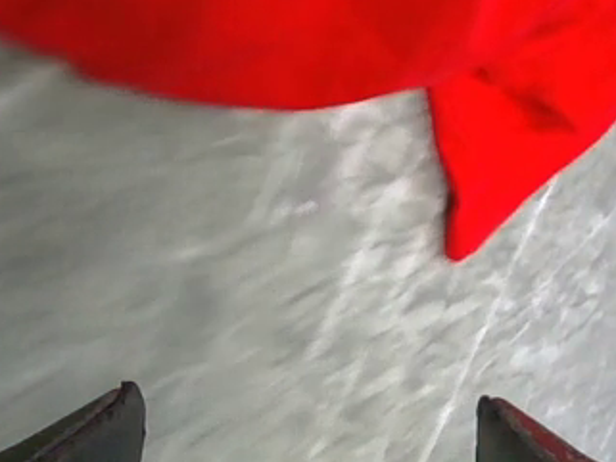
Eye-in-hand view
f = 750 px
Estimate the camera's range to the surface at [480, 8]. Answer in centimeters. about 21.8 cm
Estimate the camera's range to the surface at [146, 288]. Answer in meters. about 0.224 m
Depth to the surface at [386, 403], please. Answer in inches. about 12.6 in
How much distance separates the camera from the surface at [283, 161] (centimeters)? about 24.6 cm
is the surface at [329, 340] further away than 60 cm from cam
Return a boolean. false
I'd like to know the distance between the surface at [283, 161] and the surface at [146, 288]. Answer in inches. about 2.4 in
